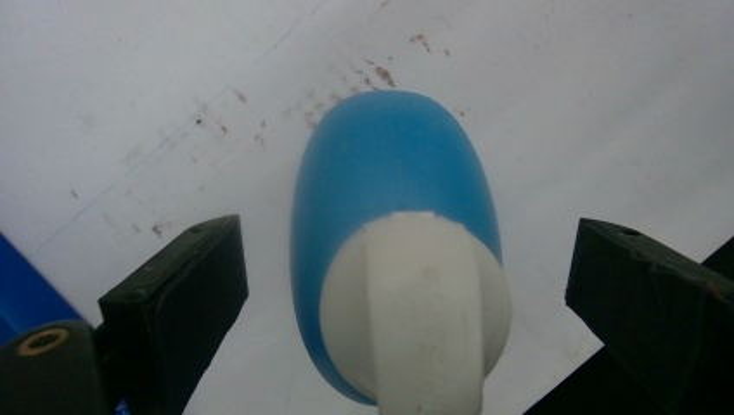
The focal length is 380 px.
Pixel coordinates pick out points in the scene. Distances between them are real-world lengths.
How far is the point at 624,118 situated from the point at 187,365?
0.29 metres

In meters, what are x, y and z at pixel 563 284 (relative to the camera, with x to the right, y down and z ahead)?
(0.135, 0.053, 0.257)

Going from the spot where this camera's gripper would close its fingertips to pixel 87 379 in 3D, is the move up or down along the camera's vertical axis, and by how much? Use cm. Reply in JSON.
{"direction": "down", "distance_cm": 1.6}

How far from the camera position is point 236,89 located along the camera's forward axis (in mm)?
244

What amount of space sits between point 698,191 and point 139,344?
333 millimetres

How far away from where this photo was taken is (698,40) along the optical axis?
10.01 inches

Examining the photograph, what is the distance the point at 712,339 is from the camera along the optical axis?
6.0 cm

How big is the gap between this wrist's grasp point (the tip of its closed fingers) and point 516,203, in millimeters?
168

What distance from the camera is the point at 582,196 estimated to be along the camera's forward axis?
25.5 centimetres

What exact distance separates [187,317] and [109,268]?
0.725ft

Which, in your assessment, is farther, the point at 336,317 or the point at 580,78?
the point at 580,78

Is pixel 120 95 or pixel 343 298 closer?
pixel 343 298

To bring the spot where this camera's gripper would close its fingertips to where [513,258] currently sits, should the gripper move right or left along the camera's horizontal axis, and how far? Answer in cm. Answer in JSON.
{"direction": "right", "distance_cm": 9.0}

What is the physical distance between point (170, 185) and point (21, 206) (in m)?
0.10

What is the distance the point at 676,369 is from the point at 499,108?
0.692ft

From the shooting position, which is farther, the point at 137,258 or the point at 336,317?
the point at 137,258

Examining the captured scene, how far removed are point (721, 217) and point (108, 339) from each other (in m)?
0.35

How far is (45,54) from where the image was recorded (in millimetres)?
239

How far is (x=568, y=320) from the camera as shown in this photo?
0.847 feet

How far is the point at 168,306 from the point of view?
65mm

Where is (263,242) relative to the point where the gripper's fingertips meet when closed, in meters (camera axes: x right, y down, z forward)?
(-0.078, 0.016, 0.135)

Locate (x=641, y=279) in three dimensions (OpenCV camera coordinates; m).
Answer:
(0.054, 0.014, 0.073)

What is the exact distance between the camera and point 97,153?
0.24m

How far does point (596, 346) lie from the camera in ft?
0.85

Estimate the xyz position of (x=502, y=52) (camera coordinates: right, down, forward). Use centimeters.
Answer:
(9.0, -10.4, 24.9)
